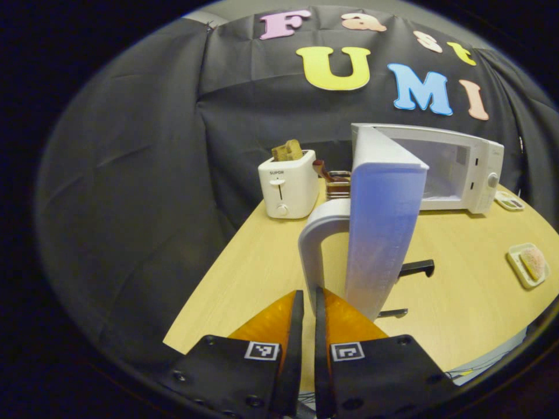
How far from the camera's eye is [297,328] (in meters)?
0.085

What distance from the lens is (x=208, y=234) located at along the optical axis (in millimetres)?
836

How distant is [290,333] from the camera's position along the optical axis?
80 millimetres

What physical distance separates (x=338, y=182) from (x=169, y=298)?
778mm

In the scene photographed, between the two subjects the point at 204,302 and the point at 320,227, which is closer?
the point at 320,227

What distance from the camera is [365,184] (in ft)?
0.238

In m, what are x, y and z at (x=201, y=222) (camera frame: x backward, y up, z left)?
(-0.804, -0.066, 0.362)

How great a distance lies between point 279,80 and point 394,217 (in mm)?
884

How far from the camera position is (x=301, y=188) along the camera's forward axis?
47.2 centimetres

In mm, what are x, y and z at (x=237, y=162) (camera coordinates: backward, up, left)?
(-838, 251, 202)

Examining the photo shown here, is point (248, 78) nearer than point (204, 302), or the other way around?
point (204, 302)

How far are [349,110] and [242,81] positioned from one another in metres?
0.527

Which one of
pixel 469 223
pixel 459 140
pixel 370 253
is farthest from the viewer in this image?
pixel 469 223

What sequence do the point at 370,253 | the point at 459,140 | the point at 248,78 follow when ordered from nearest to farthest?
the point at 370,253
the point at 459,140
the point at 248,78

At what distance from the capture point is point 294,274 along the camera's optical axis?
13.44 inches

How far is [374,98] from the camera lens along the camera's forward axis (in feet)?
2.040

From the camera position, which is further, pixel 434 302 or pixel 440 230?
pixel 440 230

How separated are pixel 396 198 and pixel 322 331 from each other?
0.089 m

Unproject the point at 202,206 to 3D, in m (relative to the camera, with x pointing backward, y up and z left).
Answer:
(-0.820, 0.015, 0.361)

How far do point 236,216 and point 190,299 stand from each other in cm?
67.8

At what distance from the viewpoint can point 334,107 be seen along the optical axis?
26.70 inches

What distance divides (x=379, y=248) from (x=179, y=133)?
85.7 cm

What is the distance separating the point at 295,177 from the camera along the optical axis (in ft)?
1.489
